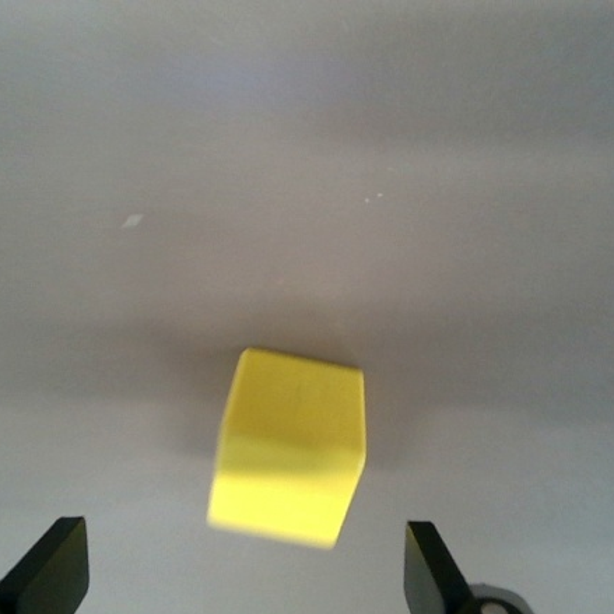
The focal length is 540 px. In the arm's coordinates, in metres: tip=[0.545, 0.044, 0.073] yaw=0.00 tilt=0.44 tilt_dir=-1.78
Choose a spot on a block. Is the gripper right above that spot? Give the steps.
Block: pixel (291, 434)
Where the gripper would land: (263, 468)
Gap right in the image: about 0.010 m
Gap up in the image: about 0.011 m
Image right, in the arm's axes = (cos(yaw), sin(yaw)) = (cos(0.00), sin(0.00)) = (1.000, 0.000)
Image up, in the arm's axes = (-sin(yaw), cos(yaw)) = (0.000, 1.000)
Move = gap right * image right + gap up * image up = 0.010 * (1.000, 0.000) + 0.011 * (0.000, 1.000) = (0.010, 0.011) m
New position = tip + move = (0.545, 0.044) + (0.010, 0.011) = (0.555, 0.055) m
Length of the move = sqrt(0.010^2 + 0.011^2) = 0.015 m
Lined up (within 0.02 m)? 0.015 < 0.02, so yes
